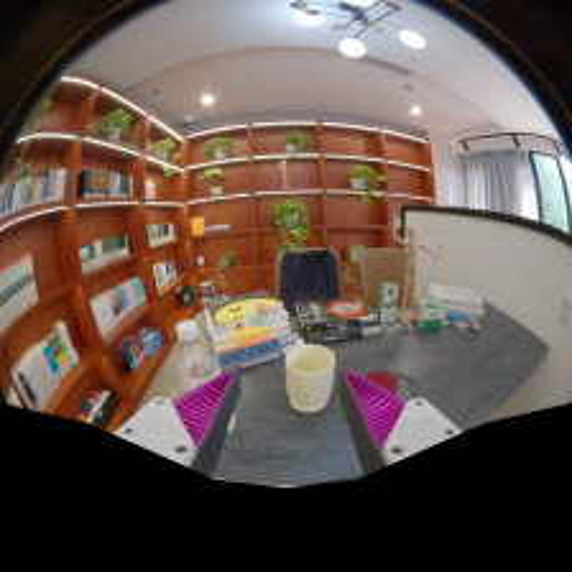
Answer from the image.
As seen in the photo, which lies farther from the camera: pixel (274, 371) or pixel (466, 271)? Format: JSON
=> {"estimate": "pixel (466, 271)"}
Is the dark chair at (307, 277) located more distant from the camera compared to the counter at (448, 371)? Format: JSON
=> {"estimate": true}
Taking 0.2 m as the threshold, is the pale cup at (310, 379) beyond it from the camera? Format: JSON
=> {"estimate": true}
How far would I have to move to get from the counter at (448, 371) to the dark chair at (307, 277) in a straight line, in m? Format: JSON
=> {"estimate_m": 0.92}
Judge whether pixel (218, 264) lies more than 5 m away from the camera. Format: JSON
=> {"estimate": false}
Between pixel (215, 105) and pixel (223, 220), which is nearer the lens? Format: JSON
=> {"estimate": "pixel (215, 105)"}
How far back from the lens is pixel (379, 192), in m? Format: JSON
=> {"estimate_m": 2.36}
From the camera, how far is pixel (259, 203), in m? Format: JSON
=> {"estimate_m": 2.50}
